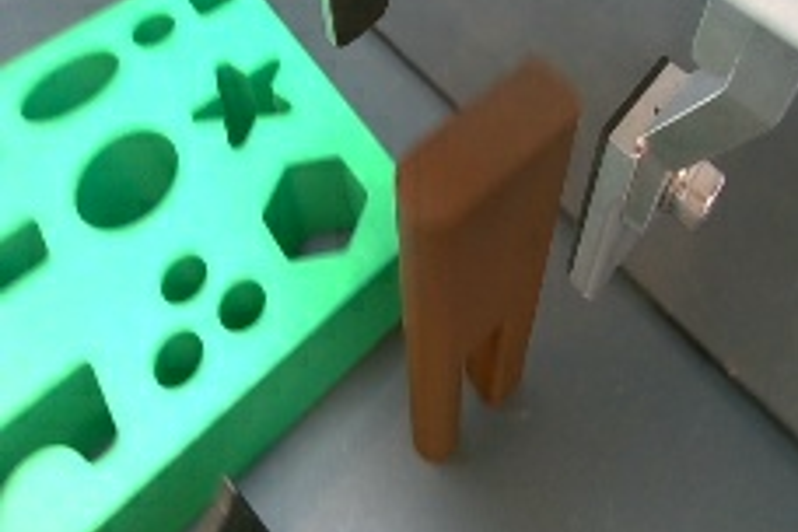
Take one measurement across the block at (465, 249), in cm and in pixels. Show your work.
Physical size ≈ 15.0 cm
Endpoints: (422, 454), (502, 81)
Apparent size = √((502 - 422)² + (454 - 81)²) = 381 px
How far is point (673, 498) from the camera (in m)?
0.264
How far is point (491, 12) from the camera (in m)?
0.352
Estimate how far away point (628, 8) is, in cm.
30.6
